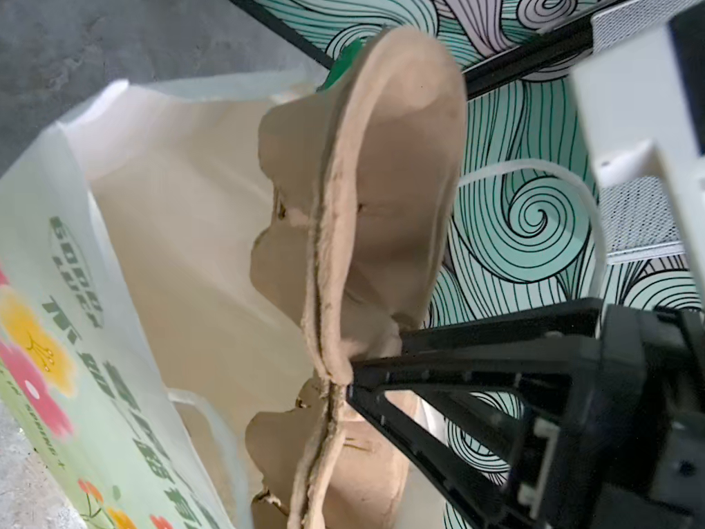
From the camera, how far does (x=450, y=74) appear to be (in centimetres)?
18.0

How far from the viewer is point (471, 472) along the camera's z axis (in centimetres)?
15.1

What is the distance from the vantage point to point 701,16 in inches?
4.83

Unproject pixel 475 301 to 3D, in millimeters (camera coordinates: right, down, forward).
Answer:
(186, 61, 762)

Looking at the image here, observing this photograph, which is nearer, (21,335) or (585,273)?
(21,335)

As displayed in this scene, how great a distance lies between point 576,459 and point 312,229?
0.290 feet

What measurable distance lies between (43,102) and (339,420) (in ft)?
1.17

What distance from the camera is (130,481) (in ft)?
0.60

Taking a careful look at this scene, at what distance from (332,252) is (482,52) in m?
0.72

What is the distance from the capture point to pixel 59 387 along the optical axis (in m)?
0.19

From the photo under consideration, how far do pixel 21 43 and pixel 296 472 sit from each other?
38.0 cm

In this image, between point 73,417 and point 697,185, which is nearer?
point 697,185

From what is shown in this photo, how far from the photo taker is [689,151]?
123mm

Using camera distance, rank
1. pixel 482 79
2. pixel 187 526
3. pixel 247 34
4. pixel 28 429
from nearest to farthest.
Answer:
pixel 187 526, pixel 28 429, pixel 247 34, pixel 482 79

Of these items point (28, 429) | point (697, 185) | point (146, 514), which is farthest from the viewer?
point (28, 429)

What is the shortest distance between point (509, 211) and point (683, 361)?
2.104 feet

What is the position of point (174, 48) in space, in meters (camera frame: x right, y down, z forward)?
(-0.180, -0.196, 0.472)

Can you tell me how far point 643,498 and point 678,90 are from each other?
0.285 ft

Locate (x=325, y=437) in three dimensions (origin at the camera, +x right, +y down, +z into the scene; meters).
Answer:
(-0.010, 0.056, 0.155)

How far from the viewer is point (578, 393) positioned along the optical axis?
0.396ft

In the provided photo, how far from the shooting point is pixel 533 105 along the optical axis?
2.474 feet

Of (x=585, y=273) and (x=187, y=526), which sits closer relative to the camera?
(x=187, y=526)

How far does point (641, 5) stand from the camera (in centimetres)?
61.7
